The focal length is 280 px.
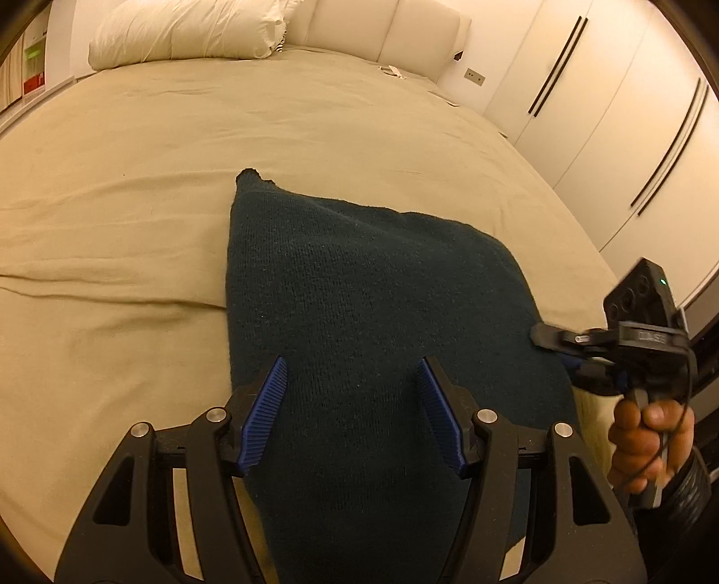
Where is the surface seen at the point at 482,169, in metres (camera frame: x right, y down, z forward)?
(0.275, -0.255, 0.492)

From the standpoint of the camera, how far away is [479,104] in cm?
169.4

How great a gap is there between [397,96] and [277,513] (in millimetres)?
972

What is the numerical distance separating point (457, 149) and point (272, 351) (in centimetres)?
58.6

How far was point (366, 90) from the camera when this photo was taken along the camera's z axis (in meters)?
0.659

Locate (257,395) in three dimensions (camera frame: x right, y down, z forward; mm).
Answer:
(-30, 34, 82)

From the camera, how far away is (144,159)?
0.223m

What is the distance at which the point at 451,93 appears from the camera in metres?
1.608

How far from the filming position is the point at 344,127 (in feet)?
1.298

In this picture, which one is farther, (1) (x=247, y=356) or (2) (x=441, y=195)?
(2) (x=441, y=195)

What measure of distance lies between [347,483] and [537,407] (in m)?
0.131

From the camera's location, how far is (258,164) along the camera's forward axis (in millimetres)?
265

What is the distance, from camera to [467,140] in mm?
604

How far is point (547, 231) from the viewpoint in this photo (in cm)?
42.6

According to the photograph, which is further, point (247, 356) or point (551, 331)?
point (551, 331)

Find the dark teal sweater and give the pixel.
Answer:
(359,306)

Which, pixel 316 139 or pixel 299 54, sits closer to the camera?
pixel 316 139

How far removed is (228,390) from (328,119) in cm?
43.7
